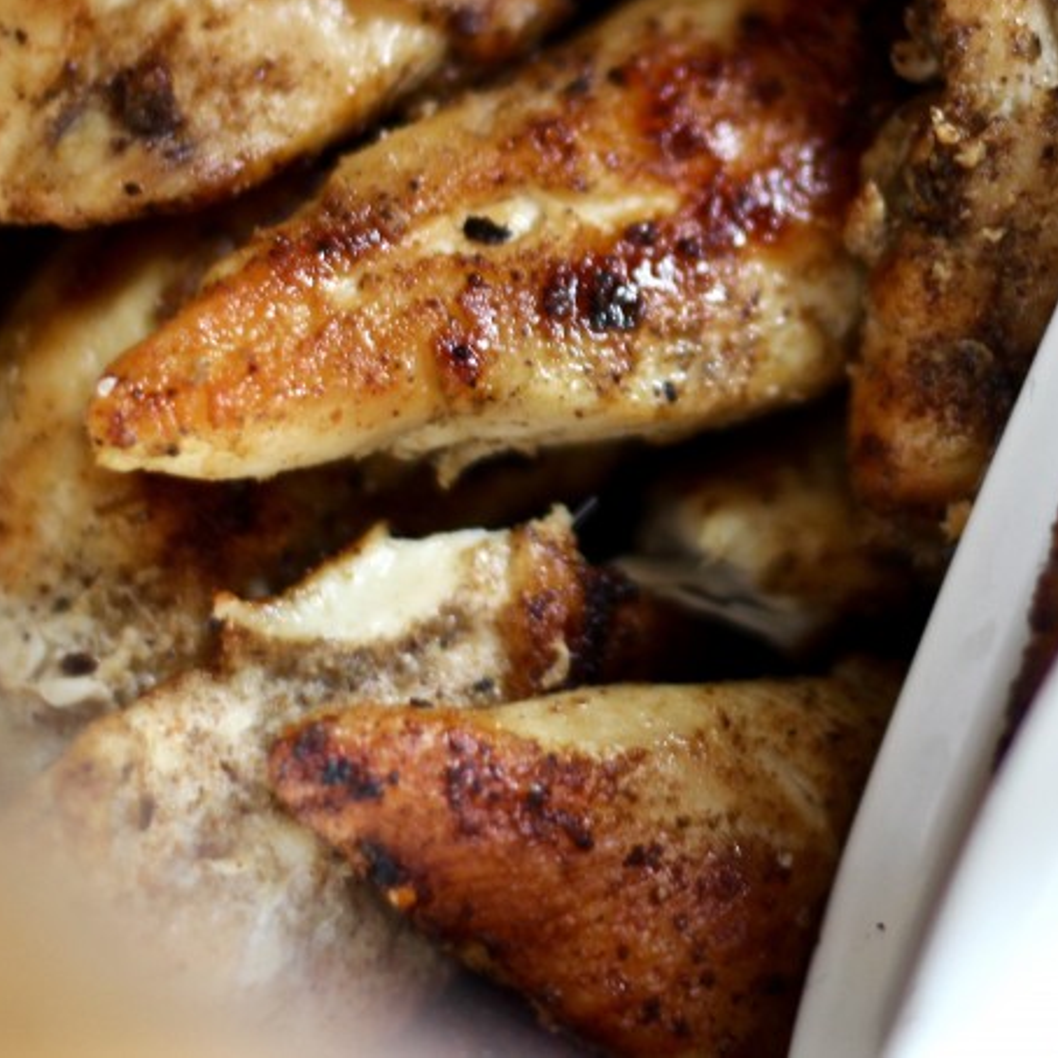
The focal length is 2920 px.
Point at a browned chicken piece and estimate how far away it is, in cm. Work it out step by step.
Pixel: (565, 231)
Edge pixels: (120, 467), (879, 45)
Size in the image = √((879 − 120)² + (467 − 45)²) = 868 px
Physical size ≈ 8.3 cm
Depth = focal length × physical size / size in the image = 2920 × 8.3 / 868 = 27.9 cm
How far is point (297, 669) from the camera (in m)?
0.268
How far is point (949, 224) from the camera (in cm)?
26.9
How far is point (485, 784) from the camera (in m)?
0.255
